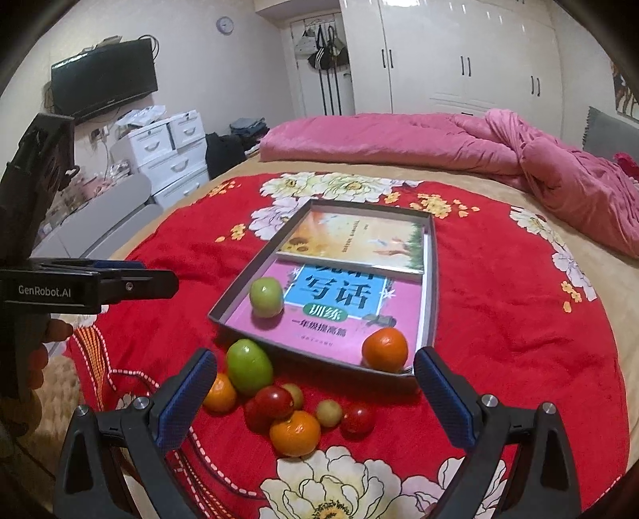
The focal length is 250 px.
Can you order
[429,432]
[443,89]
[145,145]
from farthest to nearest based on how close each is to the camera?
[443,89] → [145,145] → [429,432]

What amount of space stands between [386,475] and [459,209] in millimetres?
441

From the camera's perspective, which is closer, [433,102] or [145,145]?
[145,145]

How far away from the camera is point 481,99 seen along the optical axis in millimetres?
1491

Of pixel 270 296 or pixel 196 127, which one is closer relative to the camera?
pixel 270 296

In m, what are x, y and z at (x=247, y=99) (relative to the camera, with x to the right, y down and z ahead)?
(-0.742, -1.913, 2.016)

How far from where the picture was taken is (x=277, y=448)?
0.160m

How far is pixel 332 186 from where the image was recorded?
0.529 meters

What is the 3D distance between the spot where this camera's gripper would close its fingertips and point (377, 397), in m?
0.107

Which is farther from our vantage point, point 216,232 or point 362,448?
point 216,232

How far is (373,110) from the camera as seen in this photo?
2.096 metres

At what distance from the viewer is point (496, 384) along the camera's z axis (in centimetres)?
17.2

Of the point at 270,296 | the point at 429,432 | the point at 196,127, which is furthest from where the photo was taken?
the point at 196,127

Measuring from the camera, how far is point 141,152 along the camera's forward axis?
0.967m

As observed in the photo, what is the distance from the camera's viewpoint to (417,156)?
0.621 m

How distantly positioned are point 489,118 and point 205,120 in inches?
82.89

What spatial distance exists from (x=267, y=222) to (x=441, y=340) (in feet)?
1.128

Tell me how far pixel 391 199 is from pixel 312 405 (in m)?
0.402

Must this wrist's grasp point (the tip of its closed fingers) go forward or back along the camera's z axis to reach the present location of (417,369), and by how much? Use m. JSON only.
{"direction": "back", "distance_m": 0.025}

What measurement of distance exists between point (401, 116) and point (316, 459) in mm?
1316

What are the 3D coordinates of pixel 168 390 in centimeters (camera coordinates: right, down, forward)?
(-5.4, 4.1, 7.1)

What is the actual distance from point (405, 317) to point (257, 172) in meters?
0.689

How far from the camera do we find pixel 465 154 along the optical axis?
0.563 metres

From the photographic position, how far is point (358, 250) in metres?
0.336

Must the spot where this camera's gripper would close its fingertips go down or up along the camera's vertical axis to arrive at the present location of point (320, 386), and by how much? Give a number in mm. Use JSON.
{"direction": "down", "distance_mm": 62}

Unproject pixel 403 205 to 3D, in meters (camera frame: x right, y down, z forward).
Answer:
(0.166, -0.141, 0.432)

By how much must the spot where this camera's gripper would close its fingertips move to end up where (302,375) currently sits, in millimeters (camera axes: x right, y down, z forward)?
(-15, 54, 90)
